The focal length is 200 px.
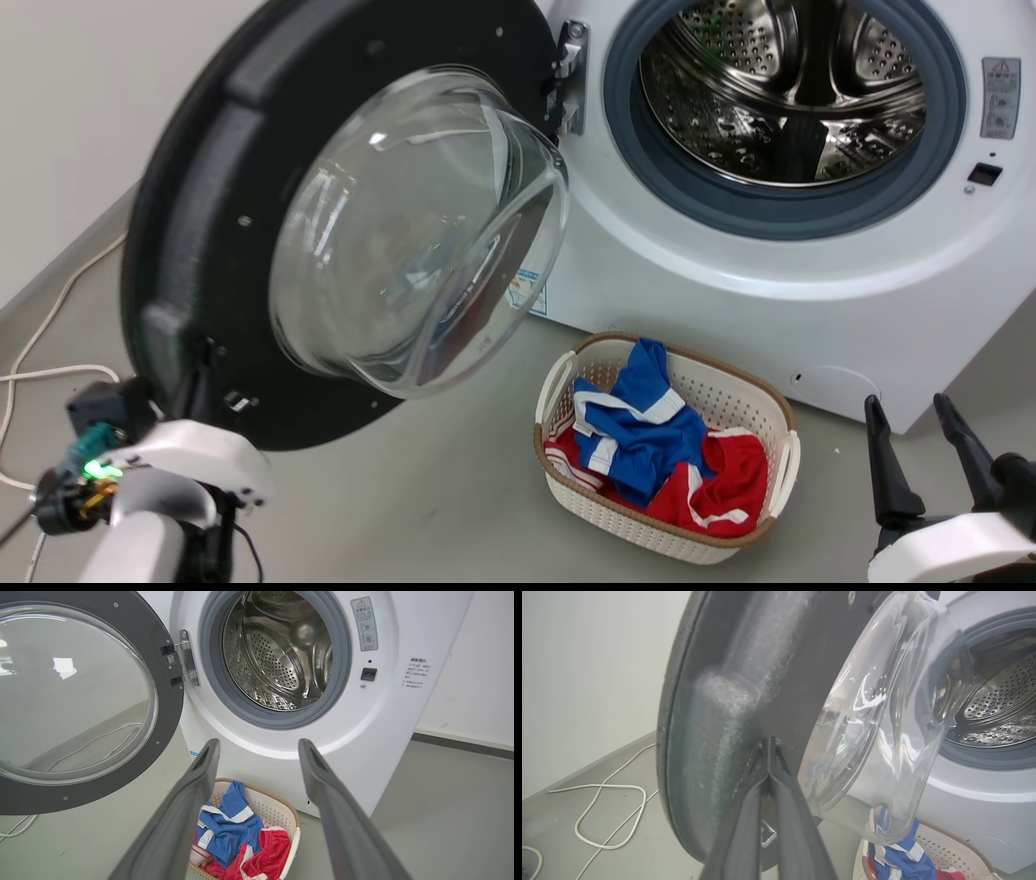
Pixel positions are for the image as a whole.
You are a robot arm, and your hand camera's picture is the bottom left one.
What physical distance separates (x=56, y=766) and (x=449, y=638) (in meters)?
0.711

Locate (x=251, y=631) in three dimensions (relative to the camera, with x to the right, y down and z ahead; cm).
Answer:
(-1.5, -40.0, 77.5)

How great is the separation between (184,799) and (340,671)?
37.1 centimetres

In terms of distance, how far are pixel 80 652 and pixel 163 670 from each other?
0.151 metres

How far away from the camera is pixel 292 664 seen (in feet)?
2.553

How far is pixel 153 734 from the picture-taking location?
49.3 cm

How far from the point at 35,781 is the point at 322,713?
1.928 ft

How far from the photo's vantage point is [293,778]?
0.557 metres

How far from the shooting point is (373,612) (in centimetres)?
29.8

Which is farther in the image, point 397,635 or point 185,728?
point 185,728

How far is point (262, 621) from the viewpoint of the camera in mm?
738

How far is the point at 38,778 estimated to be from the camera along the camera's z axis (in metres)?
0.368

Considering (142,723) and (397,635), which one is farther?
(142,723)

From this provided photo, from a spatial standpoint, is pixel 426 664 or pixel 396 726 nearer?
pixel 426 664

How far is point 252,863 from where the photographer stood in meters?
0.452

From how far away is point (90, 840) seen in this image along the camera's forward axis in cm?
62.2

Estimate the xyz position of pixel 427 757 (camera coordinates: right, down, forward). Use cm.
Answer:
(74.0, 10.3, 82.7)

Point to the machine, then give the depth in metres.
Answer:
(381, 731), 0.375 metres
